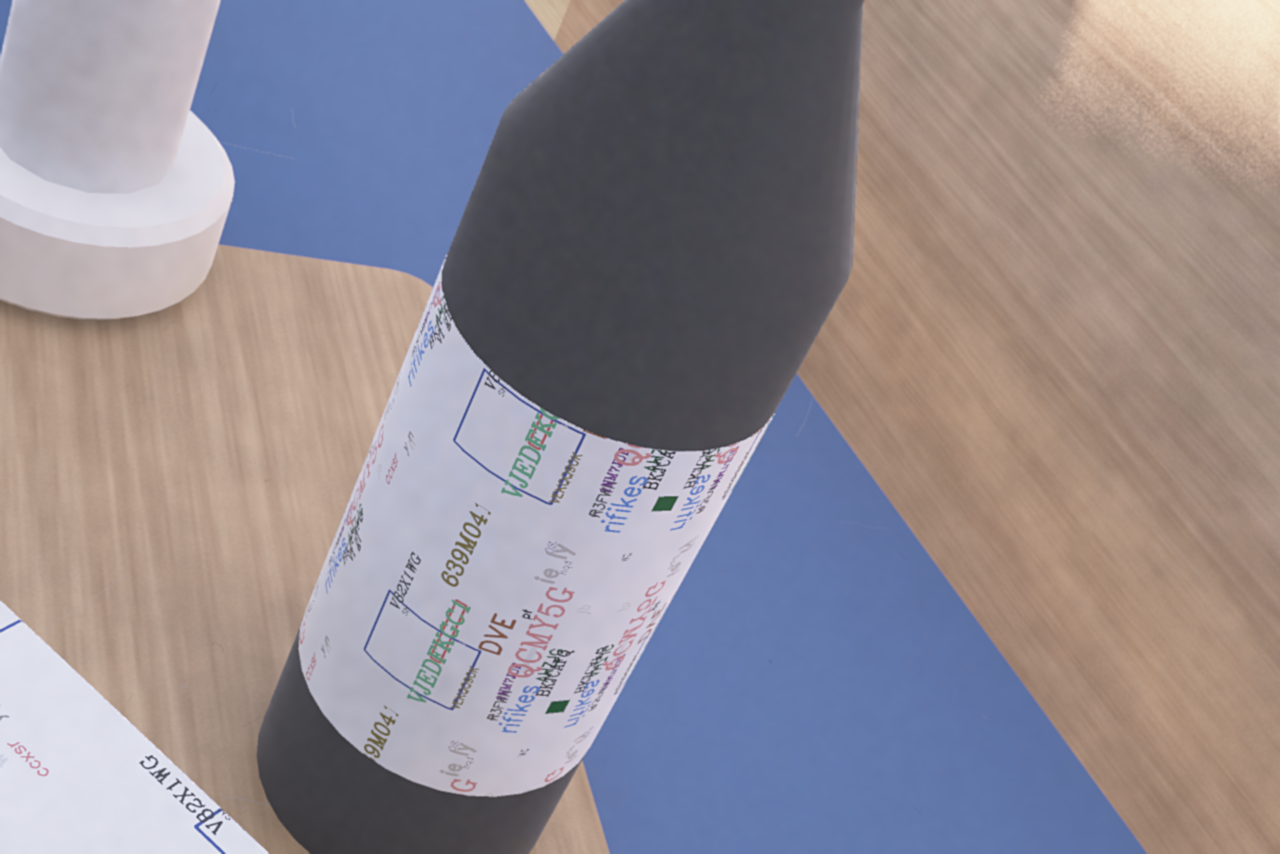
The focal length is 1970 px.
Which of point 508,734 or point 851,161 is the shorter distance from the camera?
point 851,161
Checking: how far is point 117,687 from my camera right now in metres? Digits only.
0.486
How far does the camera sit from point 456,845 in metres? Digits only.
0.461
